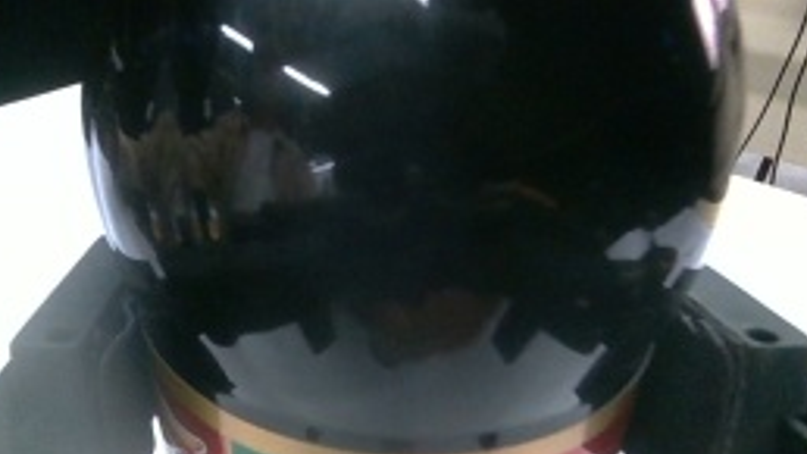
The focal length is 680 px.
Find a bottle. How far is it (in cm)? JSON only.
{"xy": [414, 89], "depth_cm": 4.6}
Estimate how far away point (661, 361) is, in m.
0.082
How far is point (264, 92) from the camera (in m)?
0.048
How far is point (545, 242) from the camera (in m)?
0.051
